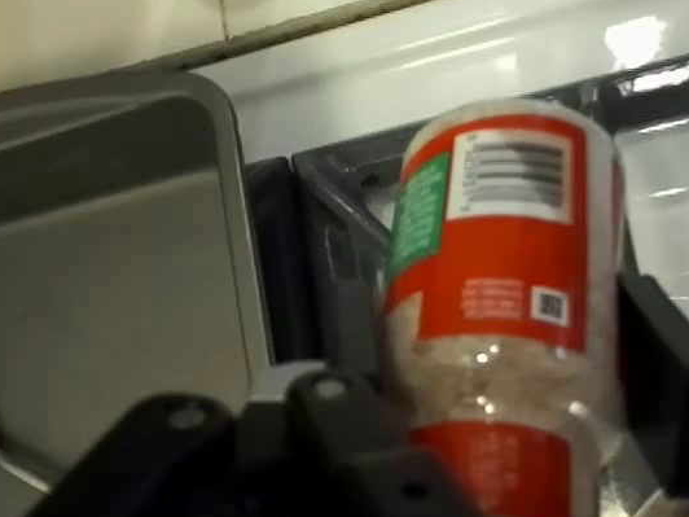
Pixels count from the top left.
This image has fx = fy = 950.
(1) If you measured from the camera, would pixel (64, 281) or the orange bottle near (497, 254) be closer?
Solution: orange bottle near (497, 254)
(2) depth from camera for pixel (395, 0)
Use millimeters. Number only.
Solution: 353
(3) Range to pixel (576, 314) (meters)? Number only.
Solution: 0.151
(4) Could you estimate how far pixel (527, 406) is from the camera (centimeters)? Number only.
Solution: 14.4
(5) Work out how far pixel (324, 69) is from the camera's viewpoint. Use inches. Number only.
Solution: 14.2
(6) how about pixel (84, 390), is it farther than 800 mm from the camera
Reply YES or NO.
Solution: NO.
